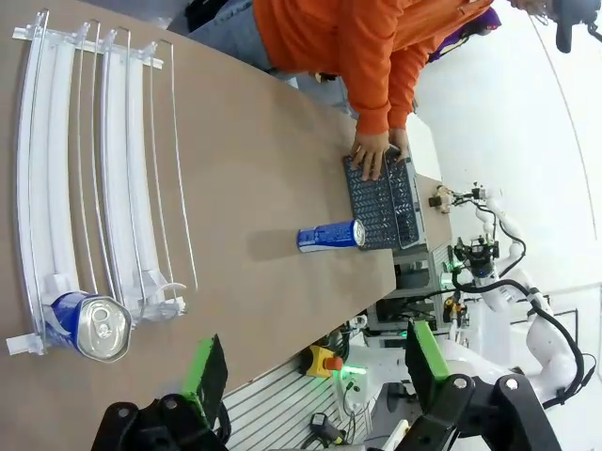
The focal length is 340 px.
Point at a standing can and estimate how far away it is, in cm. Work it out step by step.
Pixel: (329, 235)
Opposite edges: (296, 239), (365, 233)
Size in pixels = √((365 − 296)² + (239 − 233)²) = 69 px
Real size ≈ 14.5 cm
Distance from the camera = focal length × real size ÷ size in pixels = 340 × 14.5 ÷ 69 = 71.4 cm
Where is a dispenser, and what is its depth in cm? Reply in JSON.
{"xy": [95, 169], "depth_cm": 35.3}
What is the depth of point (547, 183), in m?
3.323
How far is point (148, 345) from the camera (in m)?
0.388
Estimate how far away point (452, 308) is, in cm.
274.9
